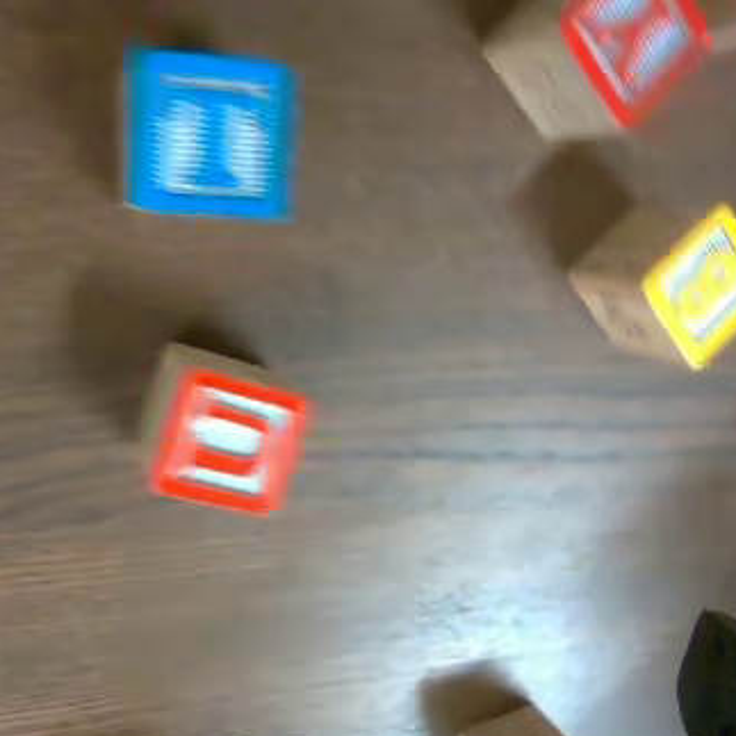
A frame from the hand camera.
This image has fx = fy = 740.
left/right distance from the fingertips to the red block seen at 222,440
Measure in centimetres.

left by 1.0 centimetres

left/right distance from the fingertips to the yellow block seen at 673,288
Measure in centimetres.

right by 10.2 centimetres

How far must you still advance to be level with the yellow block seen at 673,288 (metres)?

about 0.110 metres

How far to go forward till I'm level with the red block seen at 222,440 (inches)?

about 3.0 inches

